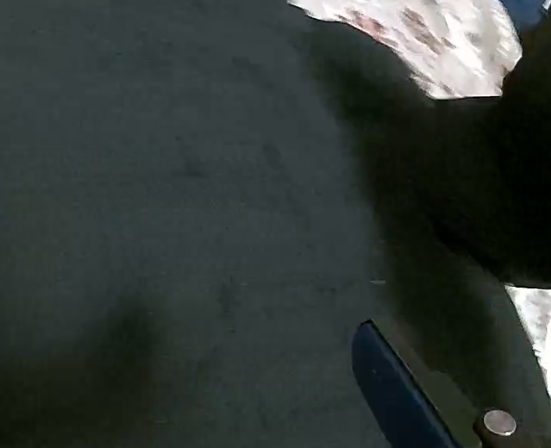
<question>Length of the straight line joining the point at 467,241 and the point at 74,295 (cm)? Reply in plain English.</question>
<answer>Just about 27.4 cm.</answer>
<question>Estimate the camera's range to the point at 311,171. I need it in cm. Reply in plain English.</question>
<answer>Roughly 28.6 cm from the viewpoint.</answer>
<question>Calculate the distance from the point at 248,125 to the point at 508,379. I need it in cm. Reply in plain English.</question>
<answer>The distance is about 24.8 cm.</answer>
<question>Quick sanity check: the point at 74,295 more than 20 cm out from the camera? Write 1 for yes and 0 for no.</question>
<answer>0</answer>
<question>How far into the scene is the point at 467,241, counting from the camera (cm)? Reply in plain English.</question>
<answer>Around 33.3 cm.</answer>
<question>Is it the point at 330,182 or the point at 431,404 that's farther from the camera? Reply in plain English.</question>
<answer>The point at 330,182 sits farther back.</answer>
<question>Find the distance between the point at 508,379 and the camera. I need it in cm. Reply in plain English.</question>
<answer>The depth is 29.8 cm.</answer>
<question>How far is the point at 248,125 from where the picture was taken (cm)? Reply in plain English.</question>
<answer>27.8 cm from the camera.</answer>
